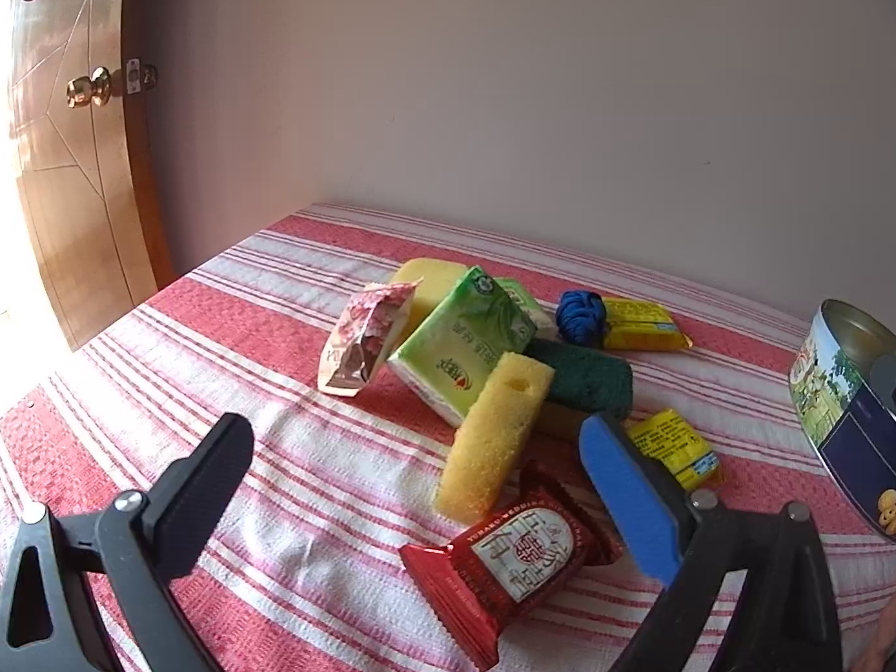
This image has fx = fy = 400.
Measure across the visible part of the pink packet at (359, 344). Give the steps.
Physical span ≈ 7.3 cm
Edges: (327, 394), (399, 283)
Span in pixels = √((399 − 327)² + (394 − 283)²) = 132 px
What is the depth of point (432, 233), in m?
0.430
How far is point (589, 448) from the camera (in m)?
0.100
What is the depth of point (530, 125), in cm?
38.3
